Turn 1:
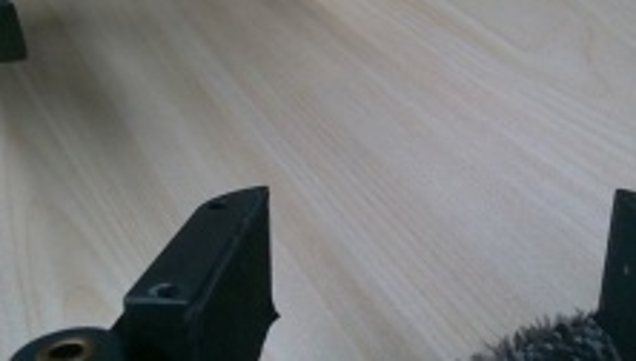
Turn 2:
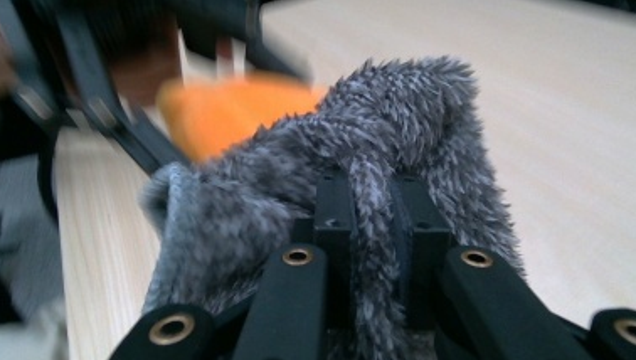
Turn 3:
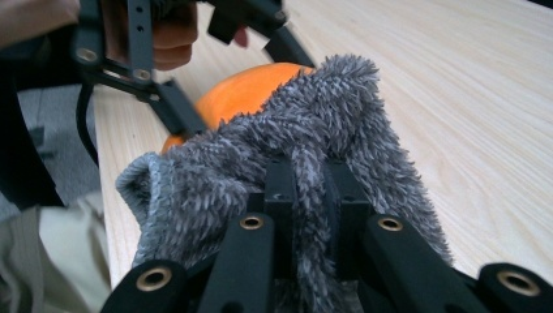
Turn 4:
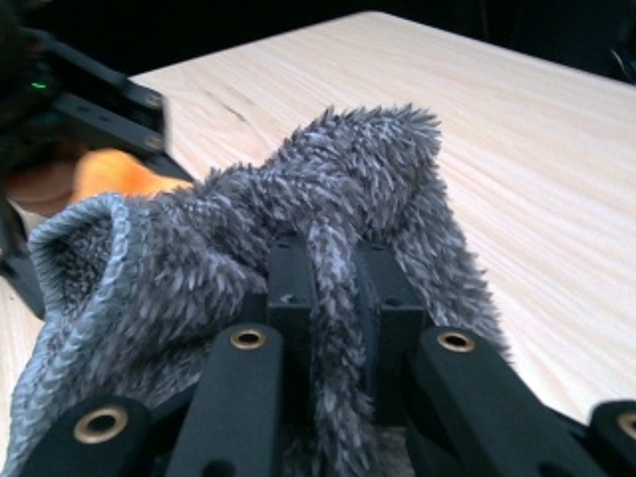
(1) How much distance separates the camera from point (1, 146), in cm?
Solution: 16.4 centimetres.
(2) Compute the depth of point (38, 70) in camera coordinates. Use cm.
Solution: 17.2 centimetres.
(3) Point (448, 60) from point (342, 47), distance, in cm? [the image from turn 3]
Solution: 12.0 centimetres.
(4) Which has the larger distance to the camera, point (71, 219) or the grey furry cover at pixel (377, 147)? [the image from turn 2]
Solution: Point (71, 219).
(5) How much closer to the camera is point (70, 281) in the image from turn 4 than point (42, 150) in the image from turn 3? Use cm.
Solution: 112.7 centimetres.
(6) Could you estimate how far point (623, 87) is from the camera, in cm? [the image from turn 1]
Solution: 18.4 centimetres.
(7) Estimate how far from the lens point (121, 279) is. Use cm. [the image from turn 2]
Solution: 22.2 centimetres.
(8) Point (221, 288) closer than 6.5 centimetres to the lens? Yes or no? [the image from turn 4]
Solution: No.
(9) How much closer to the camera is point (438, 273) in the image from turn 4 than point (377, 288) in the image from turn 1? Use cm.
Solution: 5.4 centimetres.
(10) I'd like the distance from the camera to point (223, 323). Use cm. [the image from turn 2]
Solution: 6.5 centimetres.
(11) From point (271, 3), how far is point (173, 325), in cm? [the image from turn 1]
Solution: 20.7 centimetres.
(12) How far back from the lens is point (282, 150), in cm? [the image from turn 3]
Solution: 9.7 centimetres.
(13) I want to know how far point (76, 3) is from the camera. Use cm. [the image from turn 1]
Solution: 29.0 centimetres.
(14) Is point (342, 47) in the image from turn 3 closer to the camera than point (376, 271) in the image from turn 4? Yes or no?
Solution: No.
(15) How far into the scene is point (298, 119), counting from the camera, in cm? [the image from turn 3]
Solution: 9.6 centimetres.
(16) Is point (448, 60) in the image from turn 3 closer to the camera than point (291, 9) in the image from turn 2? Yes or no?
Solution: Yes.
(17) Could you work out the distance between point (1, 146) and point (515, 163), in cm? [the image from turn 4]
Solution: 34.1 centimetres.
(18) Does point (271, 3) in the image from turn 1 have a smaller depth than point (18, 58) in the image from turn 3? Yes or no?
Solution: Yes.
